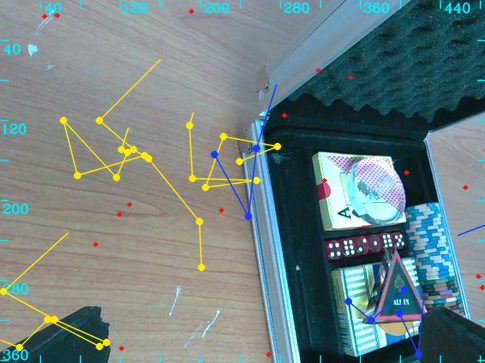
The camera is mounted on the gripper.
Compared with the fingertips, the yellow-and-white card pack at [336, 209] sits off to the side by 2.3 inches right.
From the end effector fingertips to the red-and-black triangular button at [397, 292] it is 8.0 inches.
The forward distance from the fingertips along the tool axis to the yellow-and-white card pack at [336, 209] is 6.8 inches.
